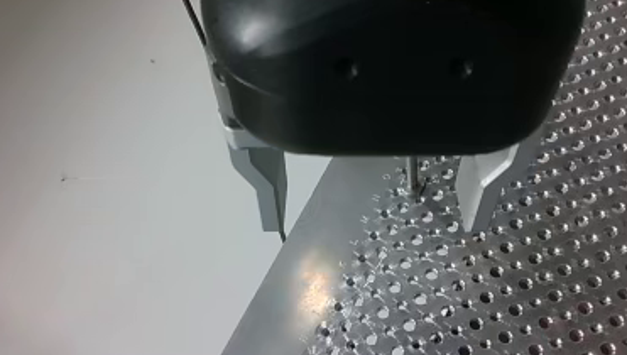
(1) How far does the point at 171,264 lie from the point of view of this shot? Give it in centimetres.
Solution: 117.7 centimetres
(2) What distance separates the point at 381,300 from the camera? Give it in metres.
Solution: 0.363 metres
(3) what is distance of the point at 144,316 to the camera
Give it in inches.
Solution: 44.6 inches
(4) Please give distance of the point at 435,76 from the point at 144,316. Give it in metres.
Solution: 1.168 metres
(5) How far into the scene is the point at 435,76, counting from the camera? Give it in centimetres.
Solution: 8.0 centimetres
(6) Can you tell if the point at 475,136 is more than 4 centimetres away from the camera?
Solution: yes
